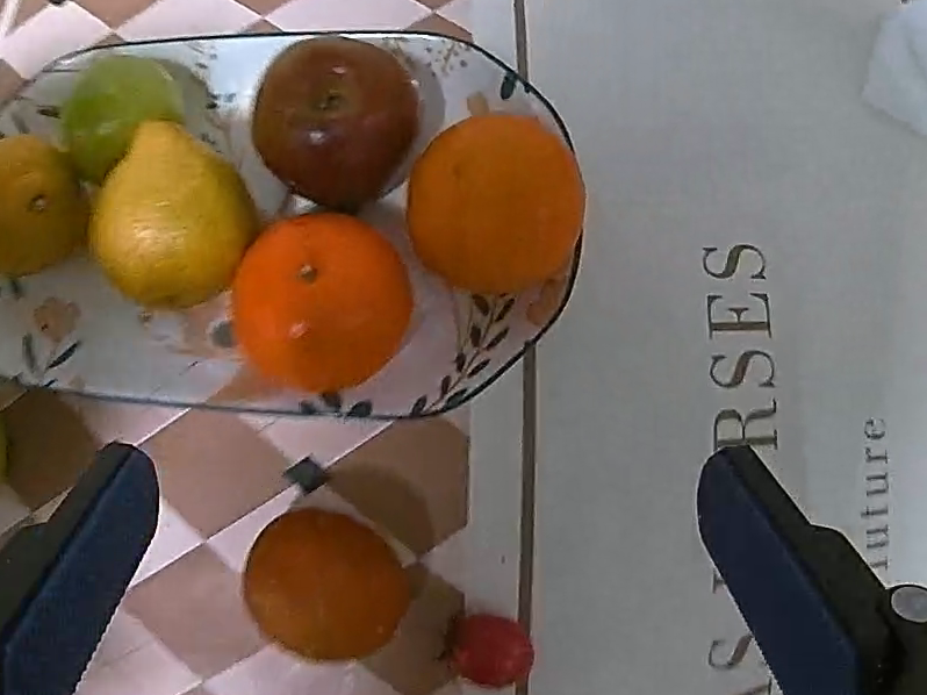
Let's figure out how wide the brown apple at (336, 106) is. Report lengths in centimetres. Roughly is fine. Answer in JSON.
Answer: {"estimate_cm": 6}
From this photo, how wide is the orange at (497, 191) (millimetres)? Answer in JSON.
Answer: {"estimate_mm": 59}
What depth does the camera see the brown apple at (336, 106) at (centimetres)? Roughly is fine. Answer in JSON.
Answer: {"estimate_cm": 24}
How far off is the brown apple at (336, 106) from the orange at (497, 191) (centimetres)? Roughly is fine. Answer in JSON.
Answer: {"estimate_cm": 6}
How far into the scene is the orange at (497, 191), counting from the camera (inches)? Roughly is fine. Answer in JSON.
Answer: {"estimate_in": 9}
